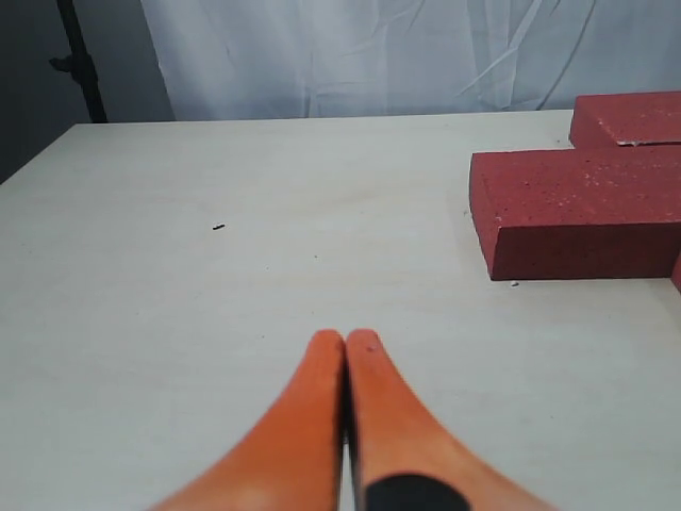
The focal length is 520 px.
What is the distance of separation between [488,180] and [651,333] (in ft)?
0.52

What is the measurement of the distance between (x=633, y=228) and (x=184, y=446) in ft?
1.06

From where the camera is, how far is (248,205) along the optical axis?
510mm

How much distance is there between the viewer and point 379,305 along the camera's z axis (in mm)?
383

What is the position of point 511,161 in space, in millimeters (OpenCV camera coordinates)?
(147, -60, 450)

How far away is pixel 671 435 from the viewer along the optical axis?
0.932 feet

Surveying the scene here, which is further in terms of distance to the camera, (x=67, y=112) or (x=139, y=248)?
(x=67, y=112)

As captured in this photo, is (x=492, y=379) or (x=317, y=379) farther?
(x=492, y=379)

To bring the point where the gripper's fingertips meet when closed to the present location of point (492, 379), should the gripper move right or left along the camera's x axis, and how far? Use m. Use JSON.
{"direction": "right", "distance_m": 0.092}

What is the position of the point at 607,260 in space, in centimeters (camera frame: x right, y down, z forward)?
(19.3, 2.1, 38.2)

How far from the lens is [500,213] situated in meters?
0.38

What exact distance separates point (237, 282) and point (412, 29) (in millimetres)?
423

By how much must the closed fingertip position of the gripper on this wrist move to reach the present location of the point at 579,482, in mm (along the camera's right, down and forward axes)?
(119, 94, 147)

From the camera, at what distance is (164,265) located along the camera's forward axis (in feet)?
1.44

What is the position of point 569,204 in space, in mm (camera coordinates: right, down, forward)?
(169, -20, 388)

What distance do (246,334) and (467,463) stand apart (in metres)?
0.31

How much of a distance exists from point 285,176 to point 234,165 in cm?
6.6

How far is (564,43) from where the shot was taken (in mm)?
661

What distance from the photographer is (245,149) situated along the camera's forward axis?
615 mm

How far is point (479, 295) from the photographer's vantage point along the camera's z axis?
1.262 ft

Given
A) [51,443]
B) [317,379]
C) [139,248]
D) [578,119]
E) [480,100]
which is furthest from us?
[480,100]

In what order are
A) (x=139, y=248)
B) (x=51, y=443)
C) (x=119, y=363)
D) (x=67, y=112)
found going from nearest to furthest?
1. (x=51, y=443)
2. (x=119, y=363)
3. (x=139, y=248)
4. (x=67, y=112)

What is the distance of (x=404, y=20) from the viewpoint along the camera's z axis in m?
0.66

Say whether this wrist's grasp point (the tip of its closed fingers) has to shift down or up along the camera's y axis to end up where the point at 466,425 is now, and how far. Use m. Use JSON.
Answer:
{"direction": "down", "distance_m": 0.077}

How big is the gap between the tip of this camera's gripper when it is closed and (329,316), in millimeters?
257

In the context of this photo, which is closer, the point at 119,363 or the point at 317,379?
the point at 317,379

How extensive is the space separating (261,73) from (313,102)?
79 millimetres
